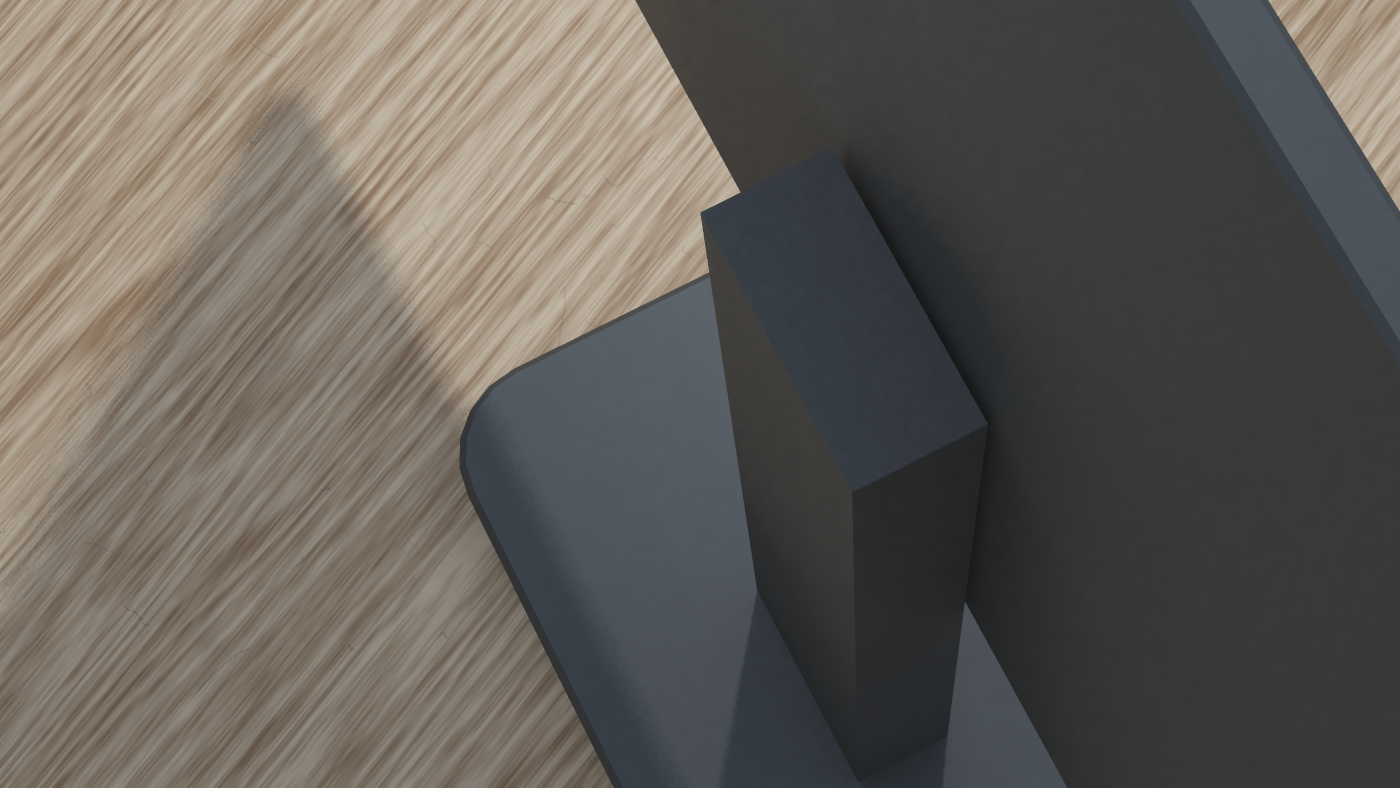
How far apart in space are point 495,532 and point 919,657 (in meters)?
0.165

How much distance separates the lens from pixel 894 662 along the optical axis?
2.088ft

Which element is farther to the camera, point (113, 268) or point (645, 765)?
point (113, 268)

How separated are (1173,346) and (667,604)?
413 millimetres

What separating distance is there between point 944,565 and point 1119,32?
26.4 centimetres

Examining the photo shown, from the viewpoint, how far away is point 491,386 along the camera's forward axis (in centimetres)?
78.8

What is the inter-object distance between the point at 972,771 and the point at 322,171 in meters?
0.238

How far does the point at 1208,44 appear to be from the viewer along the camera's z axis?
11.63 inches

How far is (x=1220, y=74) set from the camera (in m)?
0.295

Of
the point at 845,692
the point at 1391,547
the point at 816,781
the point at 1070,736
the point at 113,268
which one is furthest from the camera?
the point at 113,268

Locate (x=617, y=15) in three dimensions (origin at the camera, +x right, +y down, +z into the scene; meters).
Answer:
(-0.022, -0.103, 0.826)

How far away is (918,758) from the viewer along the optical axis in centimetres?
75.1

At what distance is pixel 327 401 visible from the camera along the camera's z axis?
79.8 centimetres

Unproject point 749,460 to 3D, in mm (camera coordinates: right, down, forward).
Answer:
(10, 14, 628)

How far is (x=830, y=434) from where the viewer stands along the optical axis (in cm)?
49.6

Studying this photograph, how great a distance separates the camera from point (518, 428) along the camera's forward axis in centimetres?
78.2

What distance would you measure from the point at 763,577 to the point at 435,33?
0.194 meters

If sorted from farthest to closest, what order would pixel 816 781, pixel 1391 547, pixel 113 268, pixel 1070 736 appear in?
pixel 113 268 → pixel 816 781 → pixel 1070 736 → pixel 1391 547

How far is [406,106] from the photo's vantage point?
822 mm

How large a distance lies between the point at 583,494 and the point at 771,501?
158 mm

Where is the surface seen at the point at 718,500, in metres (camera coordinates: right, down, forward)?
(0.005, 0.027, 0.774)

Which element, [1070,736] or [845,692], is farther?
[845,692]
